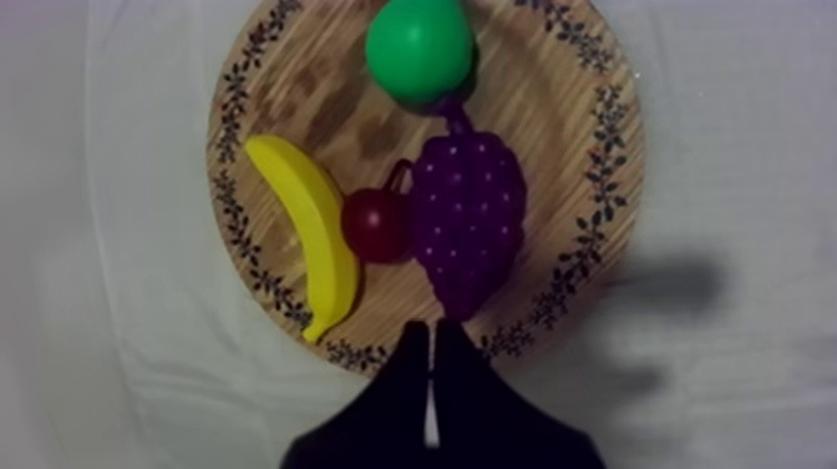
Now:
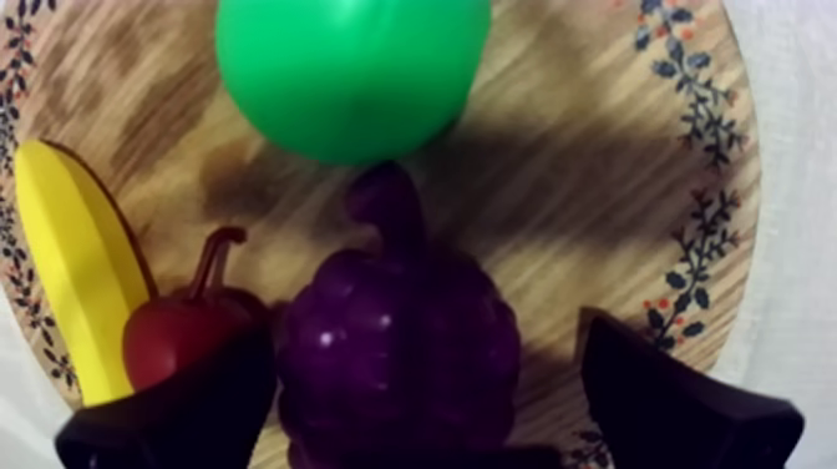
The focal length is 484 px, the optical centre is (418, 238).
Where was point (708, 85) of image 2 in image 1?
[586, 36]
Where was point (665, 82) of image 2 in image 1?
[564, 42]
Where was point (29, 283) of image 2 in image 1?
[243, 227]
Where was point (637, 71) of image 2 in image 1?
[550, 40]
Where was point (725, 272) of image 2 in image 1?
[627, 125]
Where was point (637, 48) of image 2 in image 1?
[547, 30]
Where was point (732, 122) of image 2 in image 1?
[605, 50]
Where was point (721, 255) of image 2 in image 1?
[621, 116]
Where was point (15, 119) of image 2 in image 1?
[236, 129]
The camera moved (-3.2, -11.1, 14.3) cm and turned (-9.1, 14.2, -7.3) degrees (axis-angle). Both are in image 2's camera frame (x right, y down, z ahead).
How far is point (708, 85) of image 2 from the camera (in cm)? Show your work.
Match in image 1: (586, 36)
Lens distortion: too large to triangulate
Depth ≈ 12.1 cm
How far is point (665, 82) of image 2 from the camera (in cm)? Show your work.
Match in image 1: (564, 42)
Lens distortion: too large to triangulate
Depth ≈ 12.5 cm
